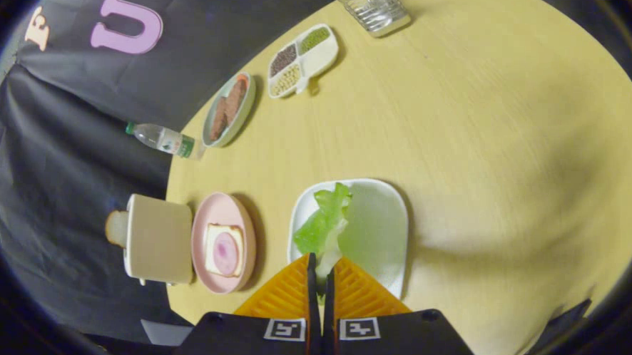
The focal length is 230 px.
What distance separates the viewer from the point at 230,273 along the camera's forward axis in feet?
1.117

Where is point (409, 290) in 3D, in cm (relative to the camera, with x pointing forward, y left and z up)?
(18.3, -8.6, -12.3)

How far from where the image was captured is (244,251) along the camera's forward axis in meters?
0.312

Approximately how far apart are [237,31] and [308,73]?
46.7 centimetres

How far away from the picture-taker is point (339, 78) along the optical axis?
1.100ft

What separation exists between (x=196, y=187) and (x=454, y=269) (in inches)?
23.18

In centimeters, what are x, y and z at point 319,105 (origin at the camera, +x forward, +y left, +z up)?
(34.6, -0.4, 12.8)

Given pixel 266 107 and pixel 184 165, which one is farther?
pixel 184 165

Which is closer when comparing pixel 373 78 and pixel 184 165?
pixel 373 78

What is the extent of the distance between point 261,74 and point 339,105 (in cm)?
31.8

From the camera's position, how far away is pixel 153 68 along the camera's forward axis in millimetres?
623

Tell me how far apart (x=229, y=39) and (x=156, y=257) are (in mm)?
750

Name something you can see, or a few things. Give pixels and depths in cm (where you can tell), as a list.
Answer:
- cream toaster (158,239): 41.5 cm
- plastic bottle (161,139): 49.6 cm
- yellow wooden table (505,134): 16.7 cm
- bread slice (115,227)
- leafy greens (325,222)
- metal utensil rack (371,3): 24.7 cm

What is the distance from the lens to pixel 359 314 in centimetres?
8.2

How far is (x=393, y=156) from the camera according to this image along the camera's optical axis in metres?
0.242

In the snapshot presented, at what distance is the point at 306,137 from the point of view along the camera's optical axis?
34.2 centimetres

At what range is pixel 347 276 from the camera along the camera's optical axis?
0.385 feet

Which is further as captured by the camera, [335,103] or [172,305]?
[172,305]
